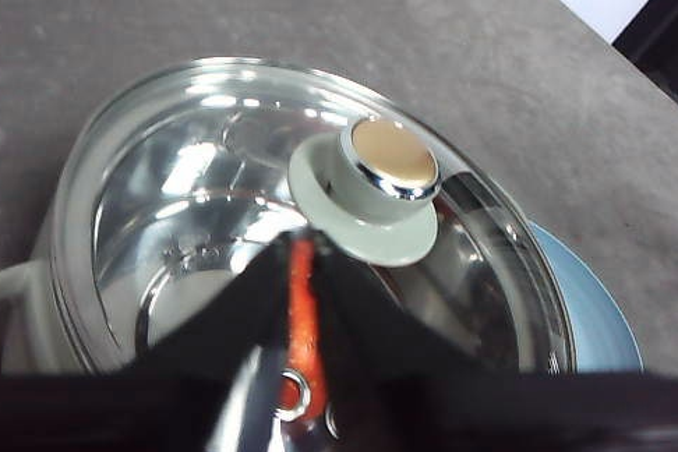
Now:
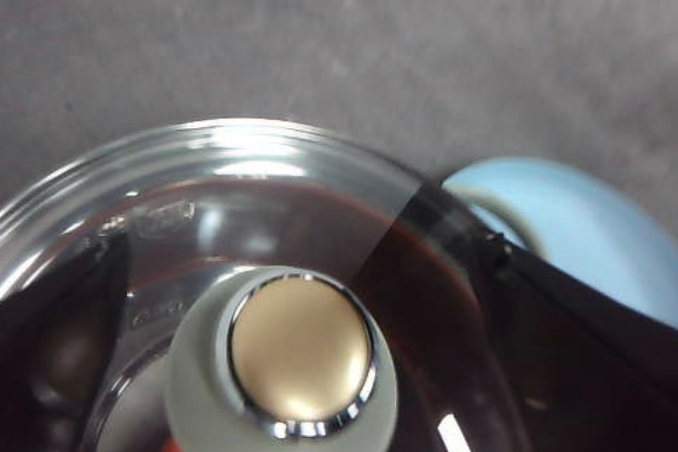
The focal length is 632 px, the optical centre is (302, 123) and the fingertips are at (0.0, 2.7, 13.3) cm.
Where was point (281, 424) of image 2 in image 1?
[382, 186]
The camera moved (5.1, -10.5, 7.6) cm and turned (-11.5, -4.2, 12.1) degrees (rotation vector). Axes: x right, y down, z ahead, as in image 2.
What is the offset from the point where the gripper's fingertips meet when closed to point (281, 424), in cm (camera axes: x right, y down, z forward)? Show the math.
In image 1: (382, 186)
Lens distortion: small
Corrected for the turn = (382, 186) rotated by (11.5, 4.2, -12.1) degrees = (428, 36)
Parallax in y = 36 - 424 = -388 px
Pixels from centre = 36 - 123 = -87 px
Depth = (focal length · move down - pixels from centre · move ahead) / parallax = (632 · (-10.5) - (-87) · 7.6) / (-388) = (-6636 - (-661.2)) / (-388) = -5974.8 / (-388) = 15.4 cm
Right of the camera = (x - centre x) · depth / focal length = (281 - 302) · 15.4 / 632 = -0.5 cm
Down from the camera = (y - centre y) · depth / focal length = (424 - 123) · 15.4 / 632 = 7.3 cm
From the fingertips = (right, down, depth) - fingertips = (-0.5, 7.3, 15.4) - (0.0, 2.7, 13.3) = (-0.5, 4.6, 2.1) cm
Is that point where the fingertips would close? no
